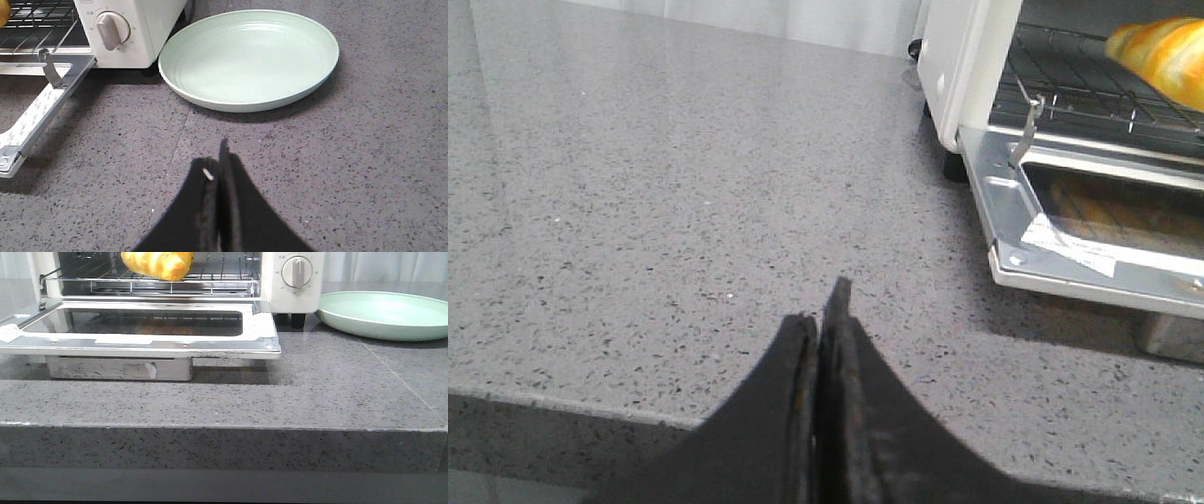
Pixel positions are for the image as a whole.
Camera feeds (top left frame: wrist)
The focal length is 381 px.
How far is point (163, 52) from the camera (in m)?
0.433
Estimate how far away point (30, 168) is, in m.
0.349
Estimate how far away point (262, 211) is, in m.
0.082
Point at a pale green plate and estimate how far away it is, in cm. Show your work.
Location: (305, 70)
Endpoints: (158, 60), (338, 60)
Apparent size = 338 - 158 = 180 px
Physical size ~ 18.8 cm
Distance = focal length * physical size / apparent size = 381 * 18.8 / 180 = 39.8 cm
